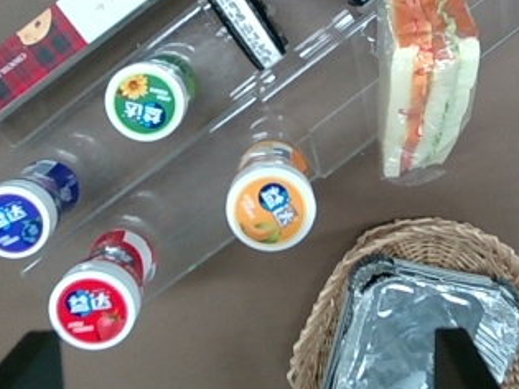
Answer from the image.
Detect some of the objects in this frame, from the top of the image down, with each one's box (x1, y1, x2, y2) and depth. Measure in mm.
round-lidded plastic jar: [105, 53, 196, 142]; 437 mm
round-lidded plastic jar: [226, 140, 316, 252]; 389 mm
round-lidded plastic jar: [48, 229, 157, 351]; 397 mm

